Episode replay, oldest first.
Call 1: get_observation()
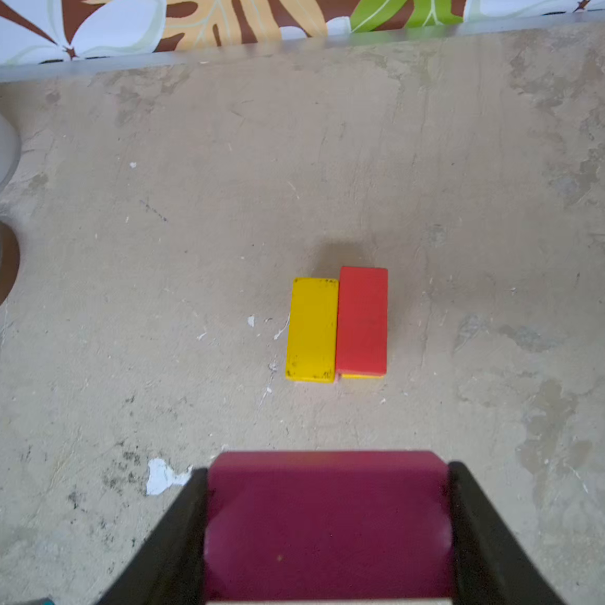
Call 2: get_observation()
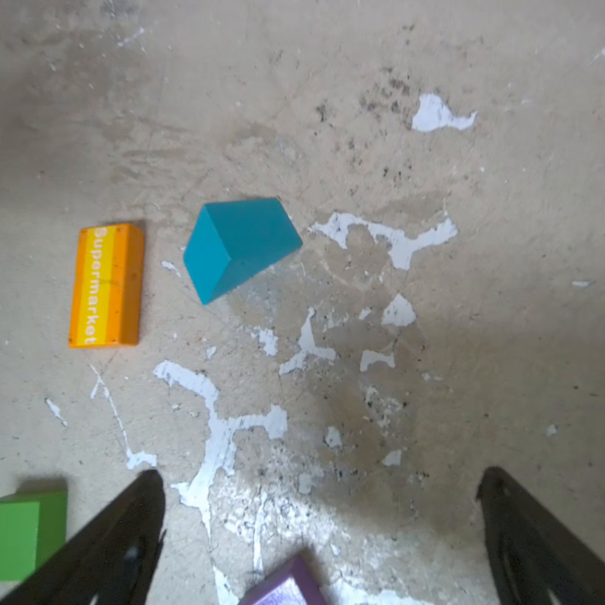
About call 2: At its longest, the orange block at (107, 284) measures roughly 2.3 in.
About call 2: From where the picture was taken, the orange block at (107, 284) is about 6.8 in away.
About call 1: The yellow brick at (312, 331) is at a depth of 8.2 in.
